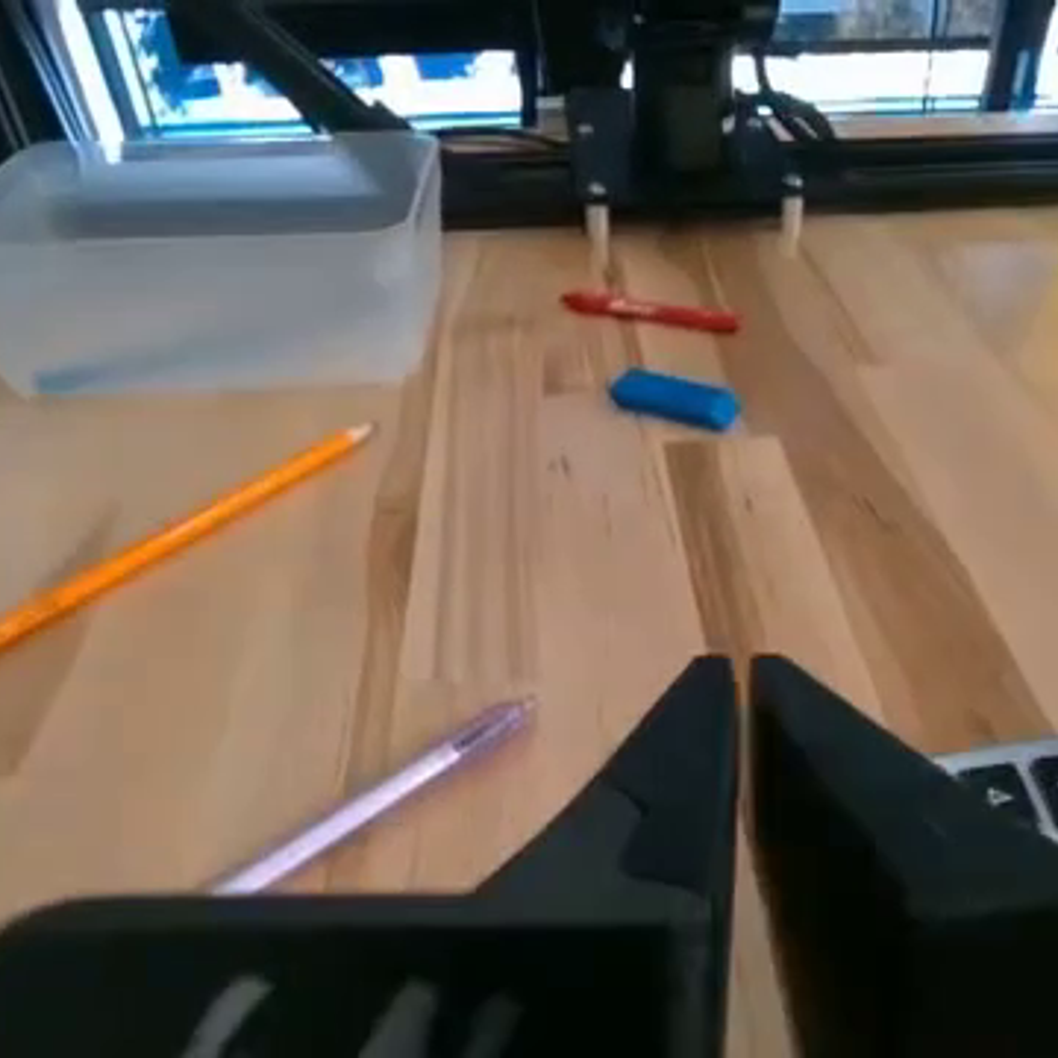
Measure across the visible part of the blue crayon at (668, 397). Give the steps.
True span ≈ 5.2 cm
Endpoints: (613, 384), (739, 414)
Span in the image = √((739 - 613)² + (414 - 384)²) = 130 px
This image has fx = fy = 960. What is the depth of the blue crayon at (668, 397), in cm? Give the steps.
Distance from the camera = focal length × true span / span in the image = 960 × 5.2 / 130 = 38.4 cm
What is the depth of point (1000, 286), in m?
0.471
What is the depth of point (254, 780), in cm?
23.8
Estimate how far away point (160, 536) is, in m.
0.305
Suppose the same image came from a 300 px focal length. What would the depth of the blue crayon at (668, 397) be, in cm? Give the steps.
Distance from the camera = focal length × true span / span in the image = 300 × 5.2 / 130 = 12.0 cm
